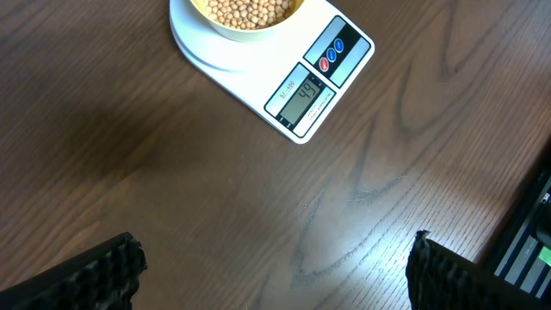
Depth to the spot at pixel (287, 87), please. 12.1 in
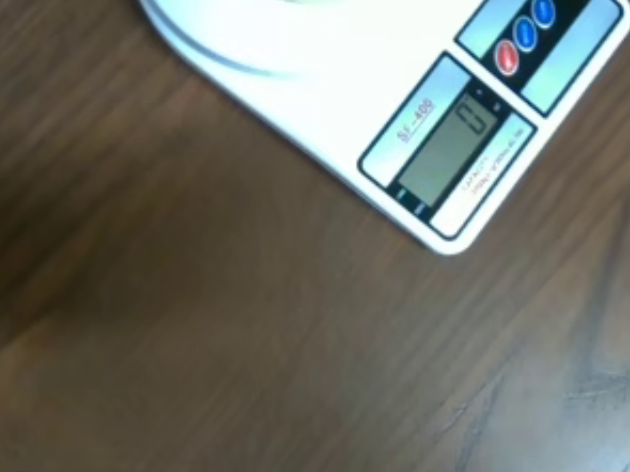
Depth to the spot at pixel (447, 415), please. 12.1 in
